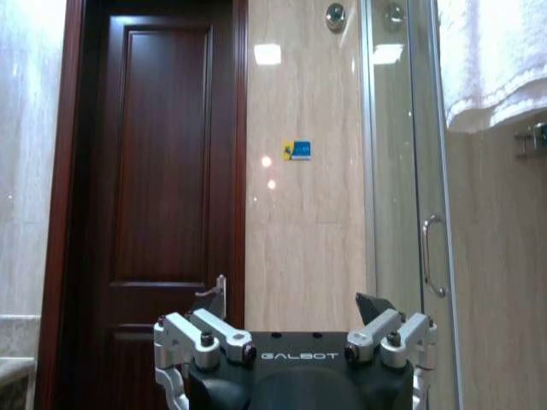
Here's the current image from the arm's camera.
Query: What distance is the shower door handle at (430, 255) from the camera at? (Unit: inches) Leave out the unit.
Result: 28.3
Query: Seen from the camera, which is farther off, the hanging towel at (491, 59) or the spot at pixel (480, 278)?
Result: spot at pixel (480, 278)
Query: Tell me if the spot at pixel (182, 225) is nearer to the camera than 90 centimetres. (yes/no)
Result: no
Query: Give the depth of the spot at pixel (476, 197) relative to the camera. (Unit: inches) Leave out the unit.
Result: 45.8
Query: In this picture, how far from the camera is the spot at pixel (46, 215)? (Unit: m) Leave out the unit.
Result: 1.132
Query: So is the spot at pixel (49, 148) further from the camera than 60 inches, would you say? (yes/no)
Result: no
